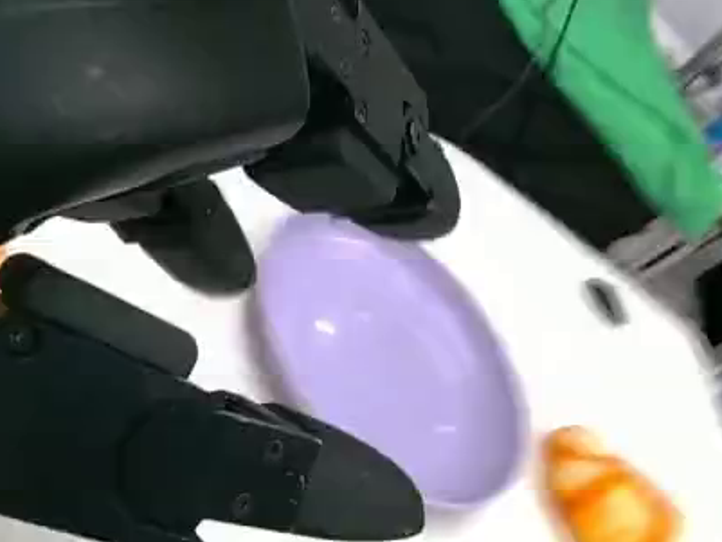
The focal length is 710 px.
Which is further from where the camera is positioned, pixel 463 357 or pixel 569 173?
pixel 569 173

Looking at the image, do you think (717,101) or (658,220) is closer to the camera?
(658,220)

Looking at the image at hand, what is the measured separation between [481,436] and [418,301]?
98mm

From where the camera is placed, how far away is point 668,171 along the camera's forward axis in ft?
2.907

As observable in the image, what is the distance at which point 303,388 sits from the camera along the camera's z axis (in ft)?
1.171

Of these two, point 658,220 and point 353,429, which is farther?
point 658,220

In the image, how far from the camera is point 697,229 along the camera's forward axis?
91.4cm

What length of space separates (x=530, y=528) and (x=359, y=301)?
17.6cm

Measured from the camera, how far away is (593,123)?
865mm

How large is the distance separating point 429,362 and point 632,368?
31.0 centimetres

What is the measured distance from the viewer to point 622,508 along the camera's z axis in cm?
43.4

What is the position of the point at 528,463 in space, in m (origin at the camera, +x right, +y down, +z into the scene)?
(0.112, 0.130, 0.473)

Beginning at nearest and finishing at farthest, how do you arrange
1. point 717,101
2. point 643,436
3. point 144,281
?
point 144,281
point 643,436
point 717,101

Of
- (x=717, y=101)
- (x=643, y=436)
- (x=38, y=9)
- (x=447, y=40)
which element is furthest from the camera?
(x=717, y=101)

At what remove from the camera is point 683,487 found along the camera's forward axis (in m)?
0.605

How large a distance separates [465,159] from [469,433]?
35.7 cm

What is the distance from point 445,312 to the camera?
0.484 m

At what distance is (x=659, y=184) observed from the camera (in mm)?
889

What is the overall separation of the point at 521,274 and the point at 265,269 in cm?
33.1

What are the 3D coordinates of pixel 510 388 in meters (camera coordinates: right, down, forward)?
(0.097, 0.077, 0.465)

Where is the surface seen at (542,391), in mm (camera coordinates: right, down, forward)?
(138, 93, 544)

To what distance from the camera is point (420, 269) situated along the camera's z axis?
484 mm

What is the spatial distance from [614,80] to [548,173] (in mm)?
133
